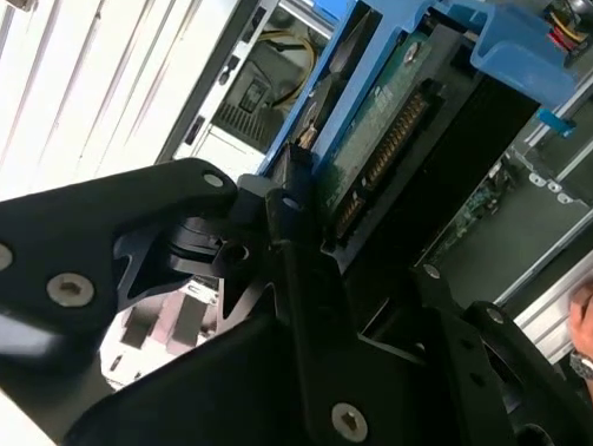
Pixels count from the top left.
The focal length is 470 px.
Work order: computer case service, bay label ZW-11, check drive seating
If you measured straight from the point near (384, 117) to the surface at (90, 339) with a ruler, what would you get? 3.3 inches
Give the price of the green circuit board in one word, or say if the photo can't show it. Unknown
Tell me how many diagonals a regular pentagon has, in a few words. Five diagonals
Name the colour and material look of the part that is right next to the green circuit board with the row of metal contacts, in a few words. Blue plastic bracket
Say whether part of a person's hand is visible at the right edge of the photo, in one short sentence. Yes, part of a hand is visible at the right edge.
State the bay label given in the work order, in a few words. Bay label ZW-11
